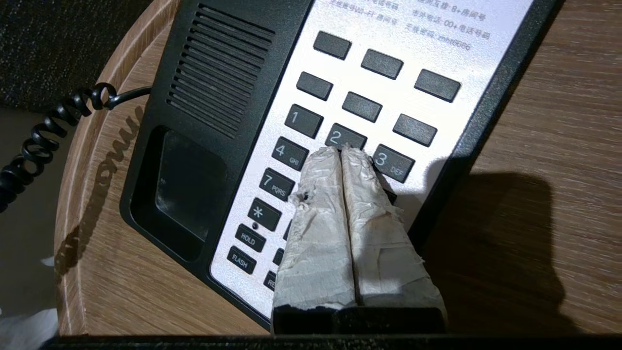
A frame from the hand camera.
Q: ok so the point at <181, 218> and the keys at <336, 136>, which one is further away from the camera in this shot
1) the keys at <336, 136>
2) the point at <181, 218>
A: 2
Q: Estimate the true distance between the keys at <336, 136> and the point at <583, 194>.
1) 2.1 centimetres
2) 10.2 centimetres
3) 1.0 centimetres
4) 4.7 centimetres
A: 2
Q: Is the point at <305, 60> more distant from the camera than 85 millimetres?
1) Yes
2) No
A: 1
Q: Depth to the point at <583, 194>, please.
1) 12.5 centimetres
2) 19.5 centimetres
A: 1
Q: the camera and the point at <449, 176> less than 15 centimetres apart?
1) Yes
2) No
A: 1
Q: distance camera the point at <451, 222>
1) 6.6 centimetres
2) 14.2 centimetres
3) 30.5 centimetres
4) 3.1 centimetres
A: 2
